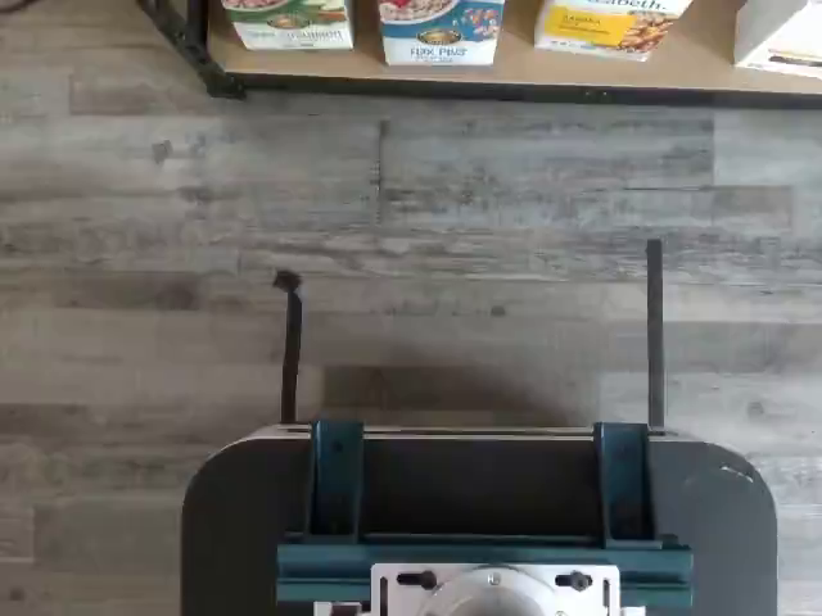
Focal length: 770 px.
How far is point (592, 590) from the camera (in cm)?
58.8
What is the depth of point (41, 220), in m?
1.00
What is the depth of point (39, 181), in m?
1.00
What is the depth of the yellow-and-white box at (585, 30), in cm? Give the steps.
True size ~ 14.3 cm
Edges: (534, 30), (667, 30)
Size in the image = 667 - 534 = 133 px
Distance = focal length * true size / size in the image = 770 * 14.3 / 133 = 82.8 cm
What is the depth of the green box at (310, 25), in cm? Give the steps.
True size ~ 12.8 cm
Edges: (233, 25), (352, 25)
Size in the image = 352 - 233 = 119 px
Distance = focal length * true size / size in the image = 770 * 12.8 / 119 = 82.8 cm
